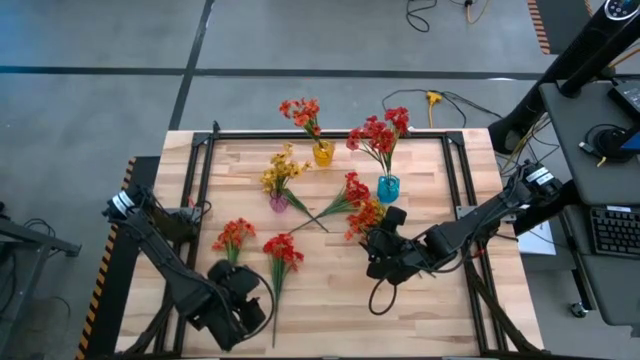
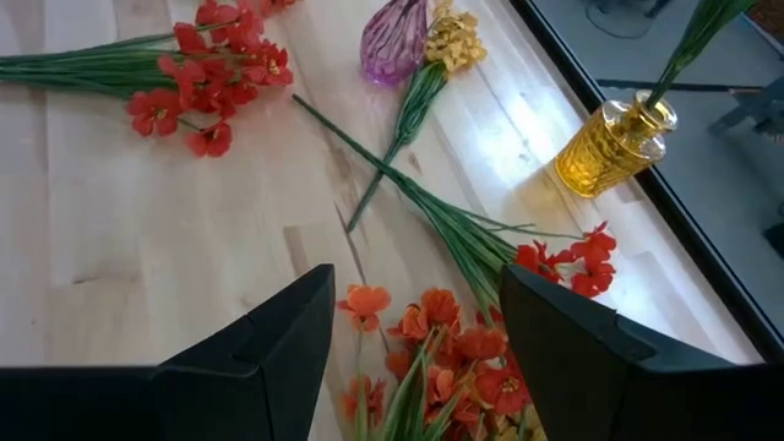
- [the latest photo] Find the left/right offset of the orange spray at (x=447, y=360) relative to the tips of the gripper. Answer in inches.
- right by 0.9 inches
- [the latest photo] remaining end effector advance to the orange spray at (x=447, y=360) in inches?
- 3.7 inches
